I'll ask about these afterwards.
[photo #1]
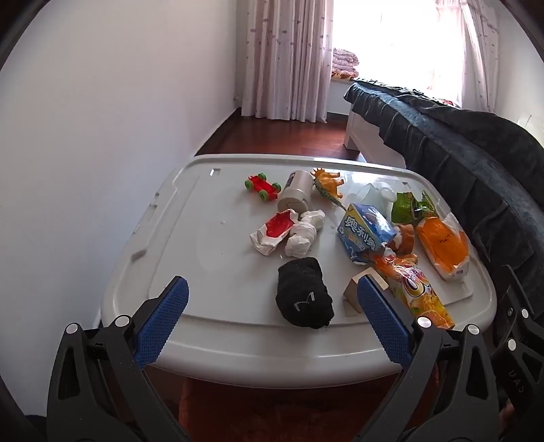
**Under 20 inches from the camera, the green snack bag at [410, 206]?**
yep

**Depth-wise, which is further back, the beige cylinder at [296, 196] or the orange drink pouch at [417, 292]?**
the beige cylinder

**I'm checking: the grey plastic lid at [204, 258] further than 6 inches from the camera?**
yep

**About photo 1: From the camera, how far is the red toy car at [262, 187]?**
14.7 inches

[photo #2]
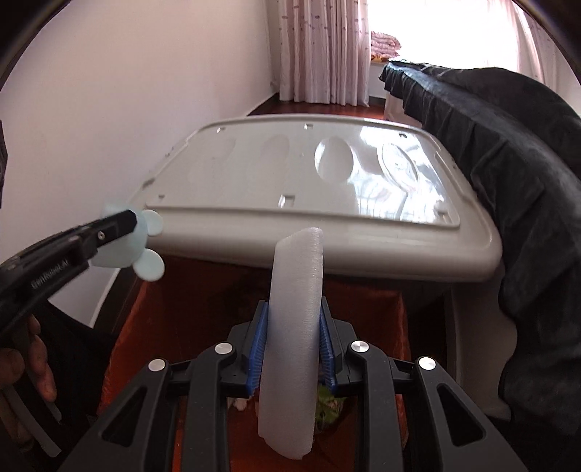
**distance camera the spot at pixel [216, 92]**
36.2 inches

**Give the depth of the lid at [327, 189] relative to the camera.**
12.2 inches

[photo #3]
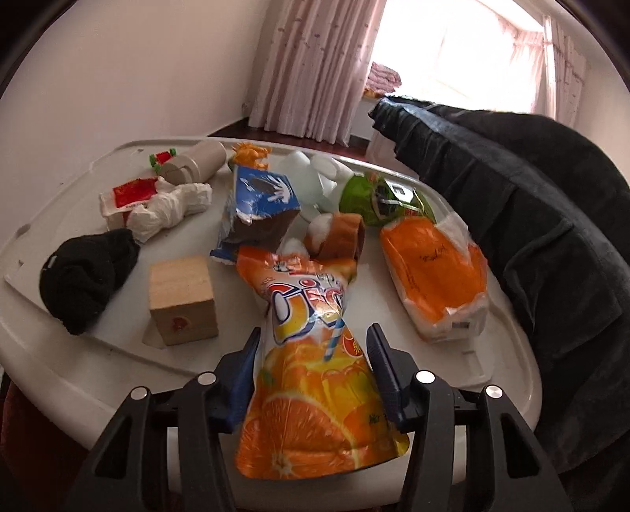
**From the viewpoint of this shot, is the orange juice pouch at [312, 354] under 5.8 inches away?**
yep

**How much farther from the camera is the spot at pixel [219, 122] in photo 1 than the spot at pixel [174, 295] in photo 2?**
42.8 inches

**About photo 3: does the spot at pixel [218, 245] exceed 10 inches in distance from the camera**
nope

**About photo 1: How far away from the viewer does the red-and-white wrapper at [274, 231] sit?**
11.3 inches

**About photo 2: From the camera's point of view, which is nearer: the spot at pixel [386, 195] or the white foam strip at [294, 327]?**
the white foam strip at [294, 327]

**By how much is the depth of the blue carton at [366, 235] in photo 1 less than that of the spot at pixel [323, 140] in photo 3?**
59.0 inches

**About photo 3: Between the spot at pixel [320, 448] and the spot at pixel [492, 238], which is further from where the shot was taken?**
the spot at pixel [492, 238]

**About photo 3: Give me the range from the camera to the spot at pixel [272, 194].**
6.5 inches

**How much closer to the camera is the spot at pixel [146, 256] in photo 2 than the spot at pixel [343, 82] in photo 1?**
57.5 inches

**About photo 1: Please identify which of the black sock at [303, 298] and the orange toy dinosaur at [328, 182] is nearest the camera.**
the black sock

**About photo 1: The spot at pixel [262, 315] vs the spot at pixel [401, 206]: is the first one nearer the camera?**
yep

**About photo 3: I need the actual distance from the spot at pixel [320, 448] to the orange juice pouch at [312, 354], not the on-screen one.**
1.5 inches

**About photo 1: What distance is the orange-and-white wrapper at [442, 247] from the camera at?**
10.3 inches

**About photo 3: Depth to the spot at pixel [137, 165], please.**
10.4 inches

